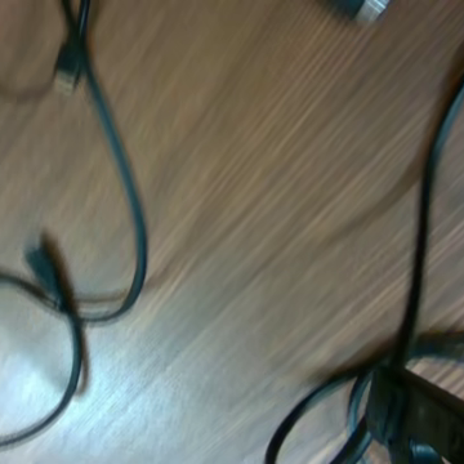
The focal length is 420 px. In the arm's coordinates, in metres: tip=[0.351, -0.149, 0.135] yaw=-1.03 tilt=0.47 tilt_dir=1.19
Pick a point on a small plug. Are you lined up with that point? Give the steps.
Small plug: pixel (68, 65)
Going straight down, the gripper lands at: (254, 279)
Gap right in the picture ≈ -0.113 m
Gap up in the picture ≈ 0.125 m
Picture right, in the arm's axes = (cos(yaw), sin(yaw)) = (cos(-1.03), sin(-1.03)) = (0.515, -0.857)
Picture up, in the arm's axes = (-sin(yaw), cos(yaw)) = (0.857, 0.515)
Move = gap right * picture right + gap up * picture up = -0.113 * (0.515, -0.857) + 0.125 * (0.857, 0.515) = (0.049, 0.161) m
New position = tip + move = (0.351, -0.149) + (0.049, 0.161) = (0.400, 0.012) m
Length of the move = sqrt(0.049^2 + 0.161^2) = 0.168 m
Lined up (within 0.02 m)? 0.168 >= 0.02, so no
